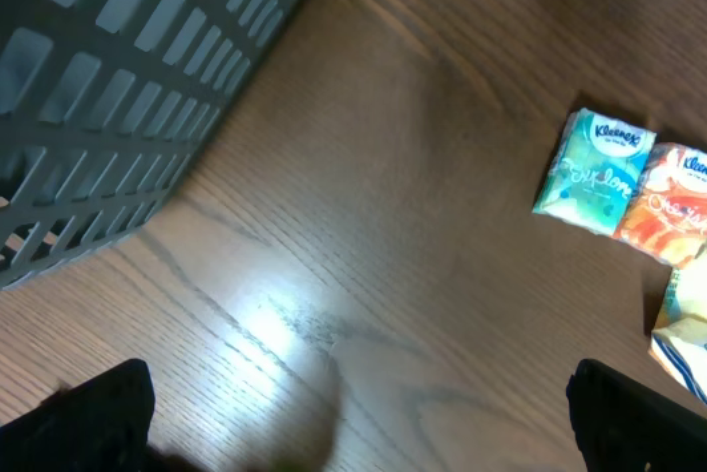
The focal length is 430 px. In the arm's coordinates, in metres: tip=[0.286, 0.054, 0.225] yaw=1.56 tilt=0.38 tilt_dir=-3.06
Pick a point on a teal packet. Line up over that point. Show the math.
Teal packet: pixel (606, 146)
Going straight down, the gripper lands at: (366, 255)
Gap right in the image ≈ 0.157 m
Gap up in the image ≈ 0.079 m
Image right, in the arm's axes = (cos(yaw), sin(yaw)) = (cos(1.56), sin(1.56)) = (0.011, 1.000)
Image up, in the arm's axes = (-sin(yaw), cos(yaw)) = (-1.000, 0.011)
Move = gap right * image right + gap up * image up = 0.157 * (0.011, 1.000) + 0.079 * (-1.000, 0.011) = (-0.077, 0.158) m
New position = tip + move = (0.286, 0.054) + (-0.077, 0.158) = (0.209, 0.212) m
Length of the move = sqrt((-0.077)^2 + 0.158^2) = 0.176 m
Lined up before the move (within 0.02 m)? 0.176 >= 0.02, so no
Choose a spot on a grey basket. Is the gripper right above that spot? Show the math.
Grey basket: pixel (85, 81)
Going straight down, the gripper lands at: (366, 255)
Gap right in the image ≈ -0.099 m
Gap up in the image ≈ 0.082 m
Image right, in the arm's axes = (cos(yaw), sin(yaw)) = (cos(1.56), sin(1.56)) = (0.011, 1.000)
Image up, in the arm's axes = (-sin(yaw), cos(yaw)) = (-1.000, 0.011)
Move = gap right * image right + gap up * image up = -0.099 * (0.011, 1.000) + 0.082 * (-1.000, 0.011) = (-0.083, -0.098) m
New position = tip + move = (0.286, 0.054) + (-0.083, -0.098) = (0.203, -0.044) m
Length of the move = sqrt((-0.083)^2 + (-0.098)^2) = 0.128 m
Lined up (within 0.02 m)? 0.128 >= 0.02, so no
